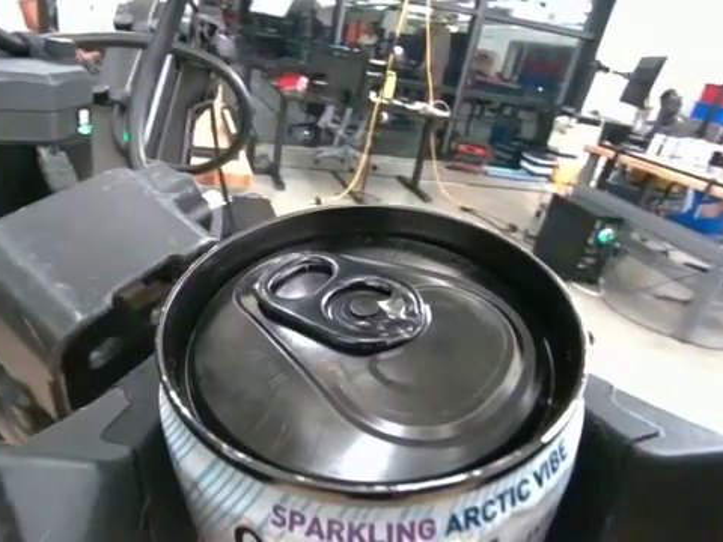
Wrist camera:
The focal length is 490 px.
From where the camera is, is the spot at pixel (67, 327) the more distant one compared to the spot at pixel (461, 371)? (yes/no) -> Yes
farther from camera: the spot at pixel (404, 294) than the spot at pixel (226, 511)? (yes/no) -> Yes
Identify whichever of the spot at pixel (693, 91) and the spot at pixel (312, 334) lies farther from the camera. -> The spot at pixel (693, 91)
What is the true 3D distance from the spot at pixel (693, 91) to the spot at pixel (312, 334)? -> Approx. 4.518m
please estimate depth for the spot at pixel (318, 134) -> Approx. 4.495m
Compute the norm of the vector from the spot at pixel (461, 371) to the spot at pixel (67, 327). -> Approx. 0.085m
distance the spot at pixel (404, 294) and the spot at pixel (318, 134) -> Approx. 4.610m
